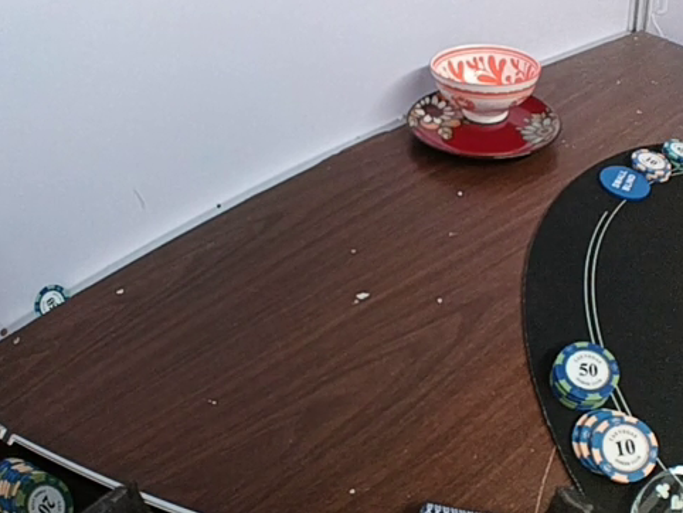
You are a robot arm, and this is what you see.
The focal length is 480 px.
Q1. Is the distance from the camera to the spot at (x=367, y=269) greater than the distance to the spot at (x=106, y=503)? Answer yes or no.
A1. yes

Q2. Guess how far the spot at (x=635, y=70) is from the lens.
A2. approx. 55.8cm

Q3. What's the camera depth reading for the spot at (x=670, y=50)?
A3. approx. 60.9cm

